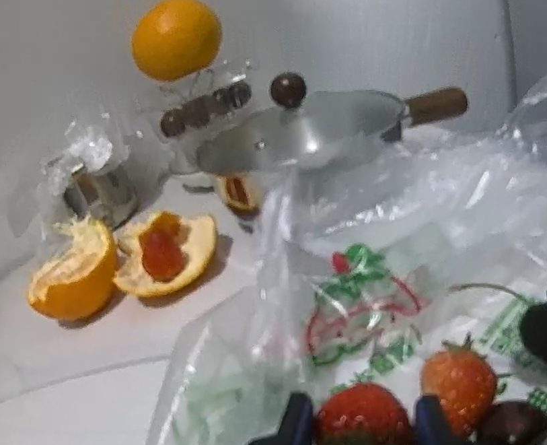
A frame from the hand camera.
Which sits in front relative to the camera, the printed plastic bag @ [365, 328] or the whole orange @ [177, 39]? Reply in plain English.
It looks like the printed plastic bag is nearer.
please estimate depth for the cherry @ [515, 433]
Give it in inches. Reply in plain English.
Close to 4.4 inches.
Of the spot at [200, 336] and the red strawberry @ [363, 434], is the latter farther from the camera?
no
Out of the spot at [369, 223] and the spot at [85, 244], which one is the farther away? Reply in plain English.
The spot at [85, 244] lies farther out.
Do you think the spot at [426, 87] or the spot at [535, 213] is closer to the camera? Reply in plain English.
It looks like the spot at [535, 213] is nearer.
